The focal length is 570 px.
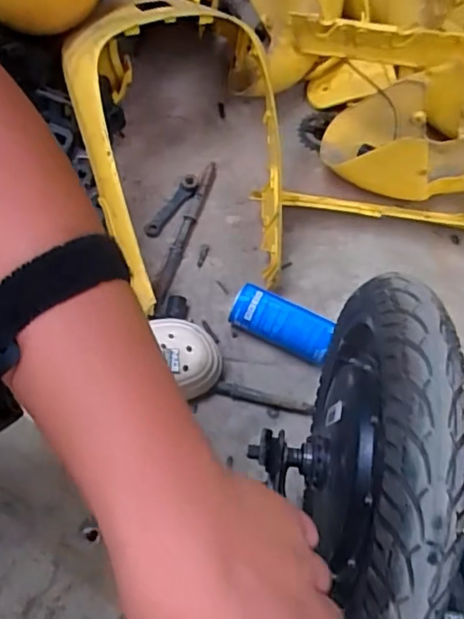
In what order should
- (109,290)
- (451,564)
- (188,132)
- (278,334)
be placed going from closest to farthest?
(109,290) < (451,564) < (278,334) < (188,132)

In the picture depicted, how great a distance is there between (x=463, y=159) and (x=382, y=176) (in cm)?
18.2

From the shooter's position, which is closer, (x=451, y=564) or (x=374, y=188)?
(x=451, y=564)

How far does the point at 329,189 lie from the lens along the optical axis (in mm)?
959

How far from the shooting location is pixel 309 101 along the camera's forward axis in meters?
1.05

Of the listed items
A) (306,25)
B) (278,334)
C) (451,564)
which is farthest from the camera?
(306,25)

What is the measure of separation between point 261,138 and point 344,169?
0.545 ft

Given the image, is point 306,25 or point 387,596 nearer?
point 387,596

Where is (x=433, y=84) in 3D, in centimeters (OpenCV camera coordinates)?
(33.5, -37.1, 100.0)

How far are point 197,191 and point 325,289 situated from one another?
0.25 m

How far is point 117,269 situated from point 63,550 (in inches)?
22.54

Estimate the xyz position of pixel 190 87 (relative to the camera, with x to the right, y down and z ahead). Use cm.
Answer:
(-7.4, -38.2, 102.4)

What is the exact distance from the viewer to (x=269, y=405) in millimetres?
783

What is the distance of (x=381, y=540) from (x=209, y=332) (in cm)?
47.9

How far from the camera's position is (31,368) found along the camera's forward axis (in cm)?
22.2

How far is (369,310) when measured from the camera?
55.0 centimetres

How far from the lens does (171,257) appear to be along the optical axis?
2.881ft

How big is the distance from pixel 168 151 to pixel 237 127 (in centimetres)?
12.4

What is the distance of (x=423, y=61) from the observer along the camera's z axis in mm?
955

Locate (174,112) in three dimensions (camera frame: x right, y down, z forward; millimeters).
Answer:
(-99, -331, 995)

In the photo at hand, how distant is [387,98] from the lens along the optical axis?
36.13 inches

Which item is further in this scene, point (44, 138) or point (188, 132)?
point (188, 132)

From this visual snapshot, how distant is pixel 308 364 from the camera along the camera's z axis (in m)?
0.83
